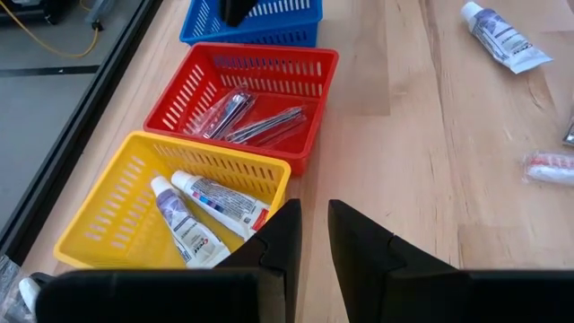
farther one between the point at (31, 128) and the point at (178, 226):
The point at (31, 128).
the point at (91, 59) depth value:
75 inches.
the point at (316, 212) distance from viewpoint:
10 inches.
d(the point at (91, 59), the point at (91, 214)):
86 inches.
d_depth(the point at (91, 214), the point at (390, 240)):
6 inches.
